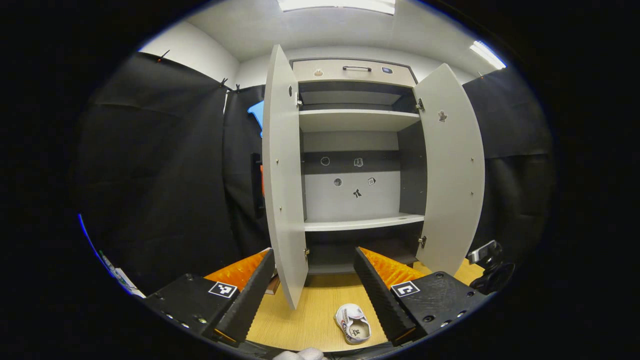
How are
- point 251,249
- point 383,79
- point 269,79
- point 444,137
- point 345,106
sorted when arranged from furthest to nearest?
point 251,249 > point 345,106 > point 383,79 > point 444,137 > point 269,79

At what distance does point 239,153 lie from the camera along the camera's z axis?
0.932 meters

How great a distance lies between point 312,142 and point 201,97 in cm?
79.4

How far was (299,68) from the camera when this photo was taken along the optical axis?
53.1cm

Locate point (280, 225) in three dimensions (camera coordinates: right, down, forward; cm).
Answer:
(-7.0, 9.1, 28.1)

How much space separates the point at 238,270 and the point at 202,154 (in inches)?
35.87

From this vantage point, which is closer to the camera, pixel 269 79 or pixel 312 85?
pixel 269 79

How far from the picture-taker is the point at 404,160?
2.204ft

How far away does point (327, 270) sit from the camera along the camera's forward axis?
1.580 ft

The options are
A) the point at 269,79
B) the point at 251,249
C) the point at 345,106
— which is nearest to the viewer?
the point at 269,79

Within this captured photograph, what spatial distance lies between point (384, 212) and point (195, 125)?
1176 mm

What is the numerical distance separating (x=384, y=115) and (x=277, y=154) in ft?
1.479

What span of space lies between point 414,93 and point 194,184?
1180mm

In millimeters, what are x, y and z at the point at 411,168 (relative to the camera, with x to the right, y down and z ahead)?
(402, -67, 606)

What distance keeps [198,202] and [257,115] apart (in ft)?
2.492

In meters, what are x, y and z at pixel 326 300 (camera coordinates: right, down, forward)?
(0.029, 0.480, 0.426)

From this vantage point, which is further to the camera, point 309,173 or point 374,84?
point 309,173

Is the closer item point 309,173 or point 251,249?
point 309,173

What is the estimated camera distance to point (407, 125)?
23.39 inches

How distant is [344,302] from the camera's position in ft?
1.318

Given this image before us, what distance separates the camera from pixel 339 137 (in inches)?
28.80

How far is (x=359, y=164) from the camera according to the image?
74.2cm

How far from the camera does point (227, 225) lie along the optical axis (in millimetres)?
883
